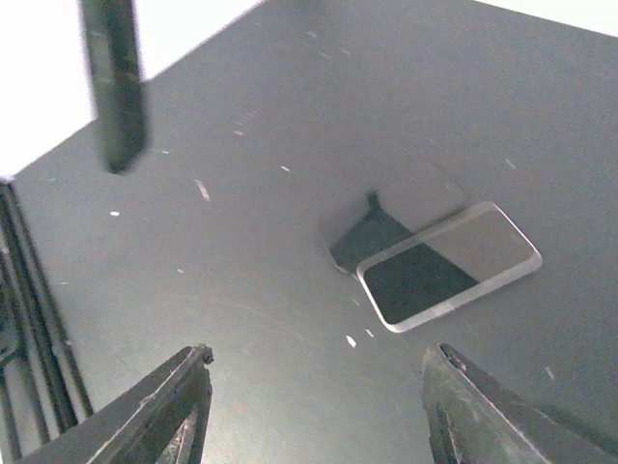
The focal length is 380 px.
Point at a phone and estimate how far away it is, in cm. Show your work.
Position in the image: (475, 251)
Edges: (372, 304), (519, 230)
Span in pixels = √((519 − 372)² + (304 − 230)²) = 165 px
Physical span ≈ 14.7 cm
Distance from the camera = focal length × physical span ÷ span in pixels = 380 × 14.7 ÷ 165 = 33.9 cm
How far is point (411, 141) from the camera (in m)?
0.437
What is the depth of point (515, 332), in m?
0.303
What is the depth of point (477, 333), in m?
0.310
